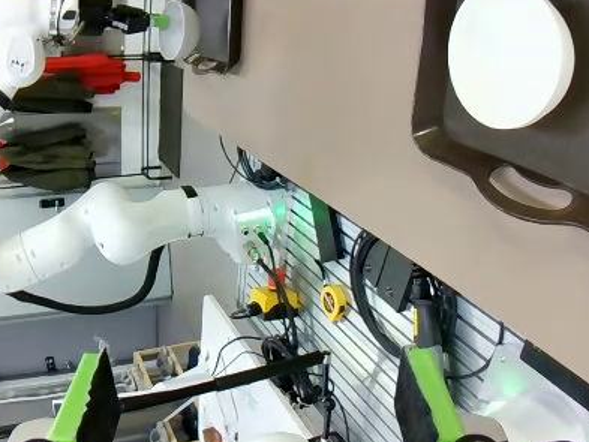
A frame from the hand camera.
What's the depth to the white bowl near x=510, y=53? 0.369 m
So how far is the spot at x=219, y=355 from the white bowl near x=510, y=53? 1.145 m
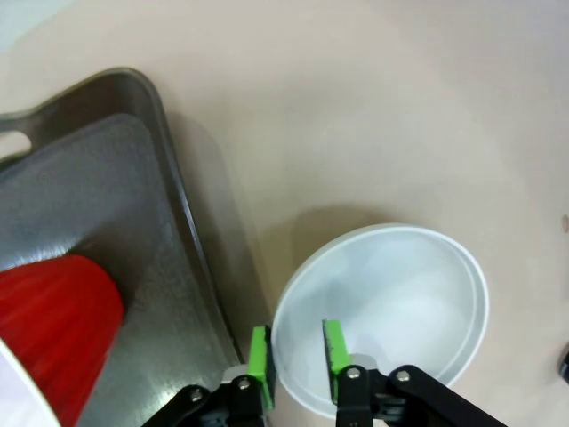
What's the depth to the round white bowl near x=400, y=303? 0.172 m
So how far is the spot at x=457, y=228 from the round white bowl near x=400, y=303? 0.061 m
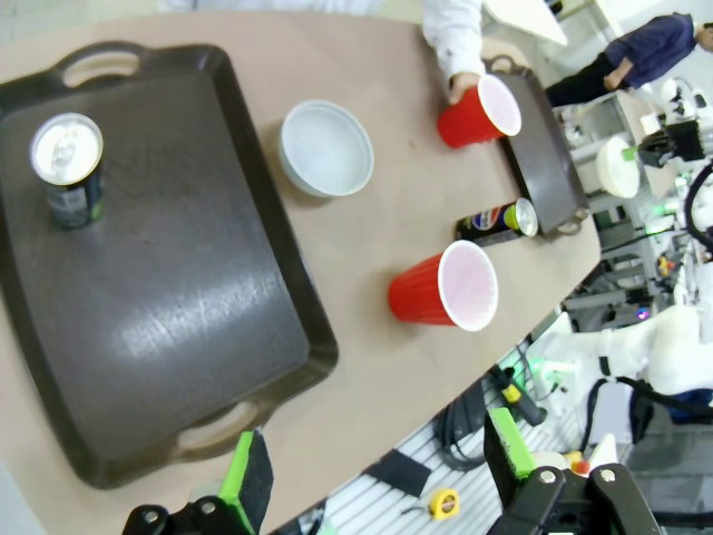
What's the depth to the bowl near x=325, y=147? 0.482 m
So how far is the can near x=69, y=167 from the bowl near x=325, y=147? 0.321 m
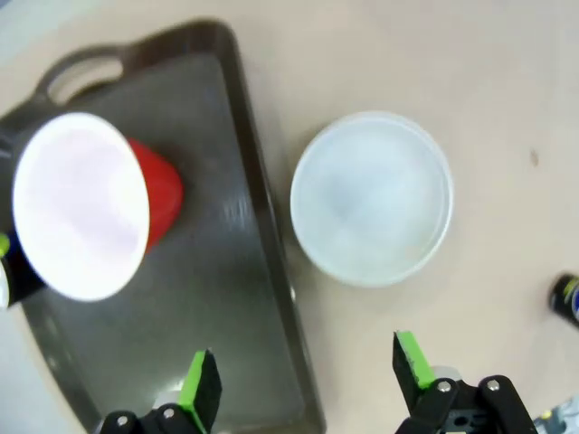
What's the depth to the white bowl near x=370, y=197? 0.254 m
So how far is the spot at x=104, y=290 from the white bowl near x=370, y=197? 0.200 m
